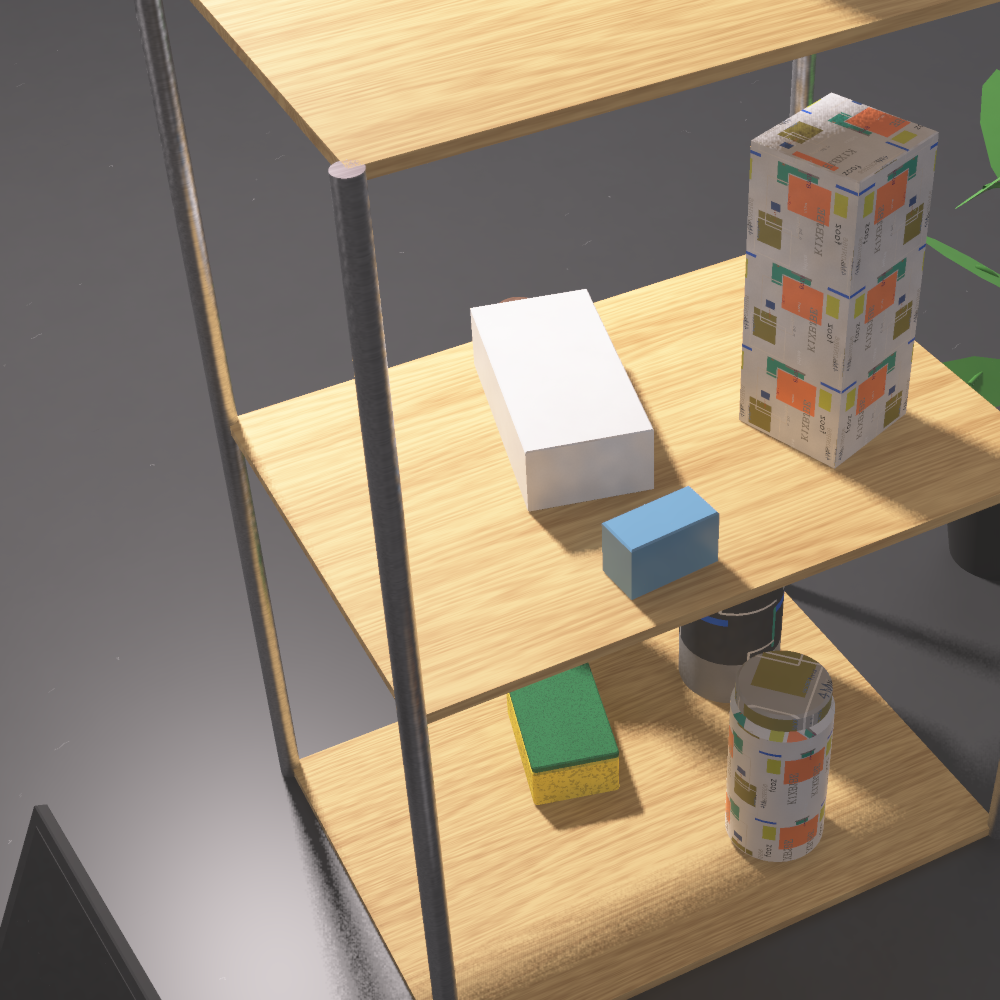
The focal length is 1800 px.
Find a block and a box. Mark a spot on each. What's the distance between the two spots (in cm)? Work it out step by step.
Block: pixel (660, 542), depth: about 95.9 cm
Box: pixel (562, 400), depth: about 104.2 cm
Offset across the image: about 9.4 cm
Depth offset = 104.2 - 95.9 = 8.3 cm
Distance = sqrt(offset across the image^2 + depth offset^2) = sqrt(9.4^2 + 8.3^2) = 12.5 cm
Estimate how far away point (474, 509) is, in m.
1.04
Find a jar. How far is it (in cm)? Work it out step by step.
Position in the image: (779, 755)
Edges: (728, 753), (829, 758)
Size in the image = sqrt((829 - 728)^2 + (758 - 753)^2) = 101 px
Real size: about 6.5 cm
Depth = focal length * real size / size in the image = 1800 * 6.5 / 101 = 115.8 cm
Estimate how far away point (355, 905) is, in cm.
122.8
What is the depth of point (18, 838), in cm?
128.8
